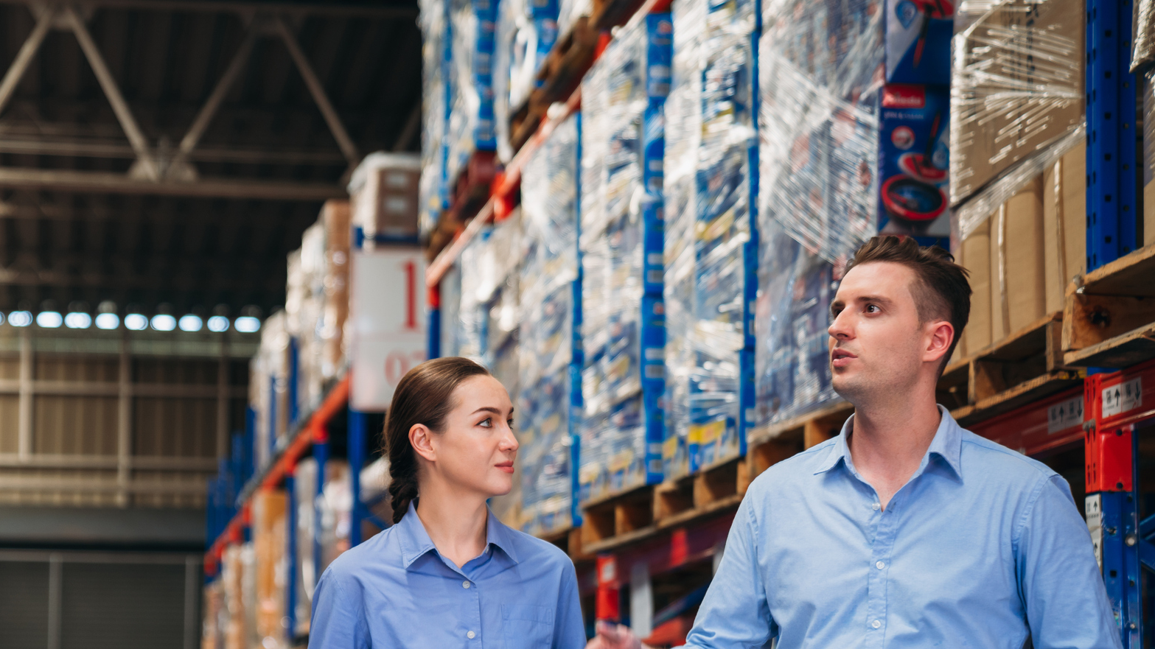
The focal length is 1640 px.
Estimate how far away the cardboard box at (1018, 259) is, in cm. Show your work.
Opposite edges: (1035, 177), (995, 341)
Physical size ≈ 35.1 cm
Apparent size = sqrt((1035 - 995)^2 + (341 - 177)^2) = 169 px
Depth = focal length * physical size / apparent size = 1640 * 35.1 / 169 = 340.6 cm
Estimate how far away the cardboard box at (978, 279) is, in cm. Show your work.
Opposite edges: (975, 228), (976, 353)
Physical size ≈ 27.3 cm
Apparent size = sqrt((976 - 975)^2 + (353 - 228)^2) = 125 px
Depth = focal length * physical size / apparent size = 1640 * 27.3 / 125 = 358.2 cm
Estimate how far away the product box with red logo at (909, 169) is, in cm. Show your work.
Opposite edges: (914, 84), (914, 236)
Physical size ≈ 36.4 cm
Apparent size = 236 - 84 = 152 px
Depth = focal length * physical size / apparent size = 1640 * 36.4 / 152 = 392.7 cm
